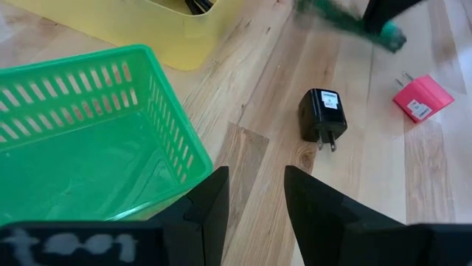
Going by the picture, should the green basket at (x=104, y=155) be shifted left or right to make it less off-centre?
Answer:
Right
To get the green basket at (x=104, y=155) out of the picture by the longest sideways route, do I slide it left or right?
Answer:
Right
